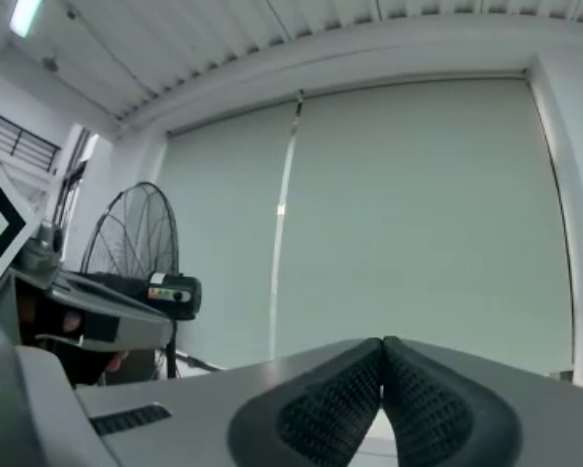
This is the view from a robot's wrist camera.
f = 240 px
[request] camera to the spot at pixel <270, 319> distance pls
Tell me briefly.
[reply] The spot at pixel <270, 319> is at a depth of 163 cm.
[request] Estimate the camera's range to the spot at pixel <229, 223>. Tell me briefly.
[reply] In camera coordinates, the spot at pixel <229, 223> has a depth of 200 cm.
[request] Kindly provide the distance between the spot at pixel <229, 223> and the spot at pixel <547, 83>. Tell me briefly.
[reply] Going straight from the spot at pixel <229, 223> to the spot at pixel <547, 83> covers 253 cm.
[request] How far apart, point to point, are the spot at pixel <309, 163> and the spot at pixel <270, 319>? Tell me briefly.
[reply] distance from the spot at pixel <309, 163> to the spot at pixel <270, 319> is roughly 109 cm
